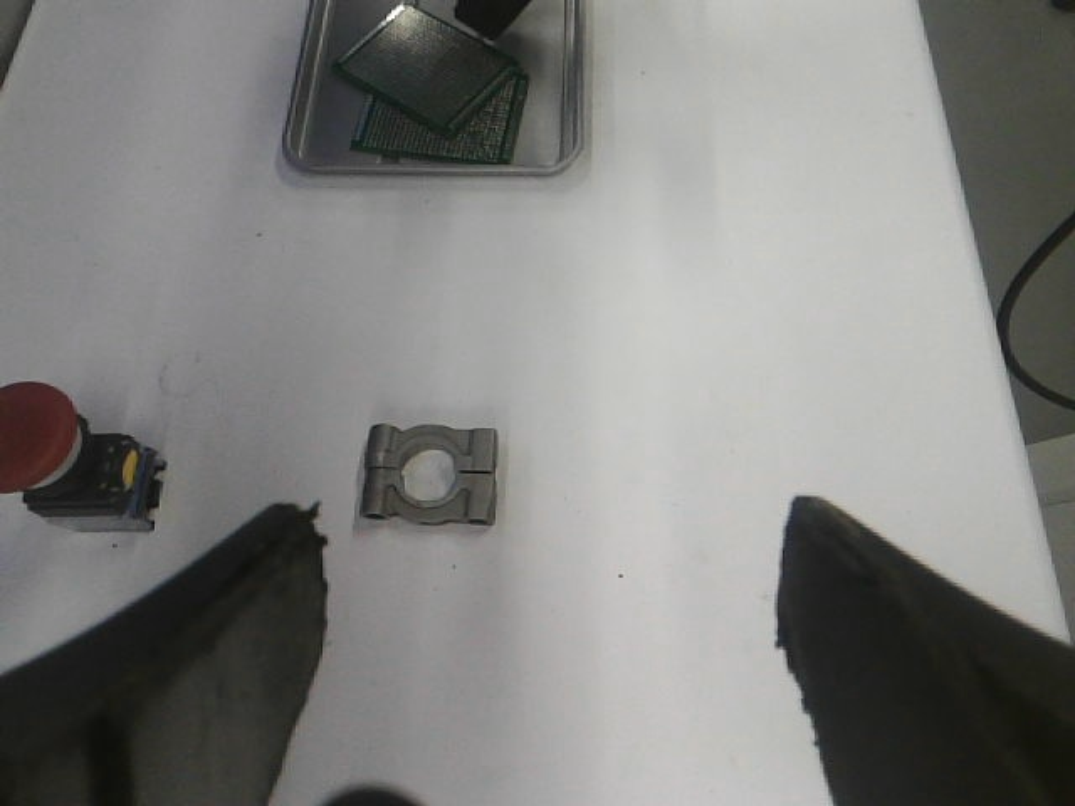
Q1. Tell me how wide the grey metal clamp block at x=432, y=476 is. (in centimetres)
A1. The grey metal clamp block at x=432, y=476: about 5.1 centimetres.

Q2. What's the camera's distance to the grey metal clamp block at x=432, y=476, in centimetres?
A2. It's roughly 33.8 centimetres from the lens.

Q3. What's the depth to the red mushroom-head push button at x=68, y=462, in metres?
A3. Roughly 0.282 metres from the viewpoint.

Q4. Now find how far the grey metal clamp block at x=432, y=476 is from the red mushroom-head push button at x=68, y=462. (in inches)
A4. It's about 5.1 inches.

